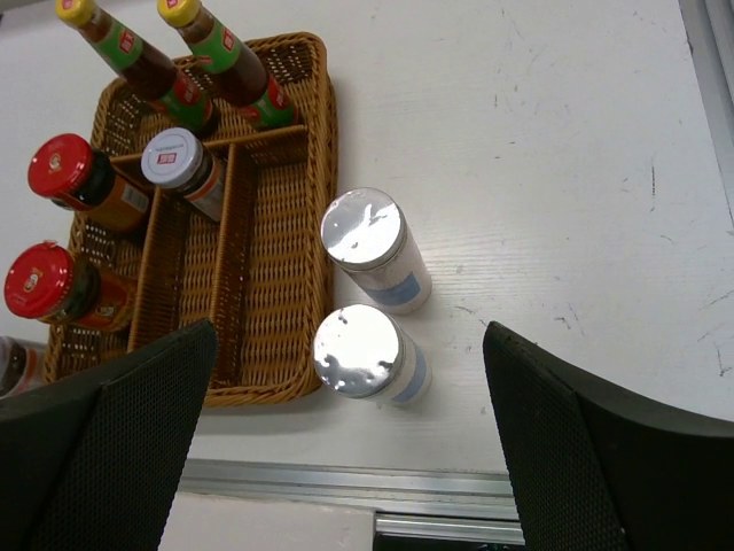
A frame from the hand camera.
Along the direction of approach, how far does the metal rail located at [459, 482] lie ahead of the tips in cm? Format: JSON
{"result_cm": 2.7}
Can you see if the metal rail located at [459, 482] is left of the fingertips? Format: JSON
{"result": false}
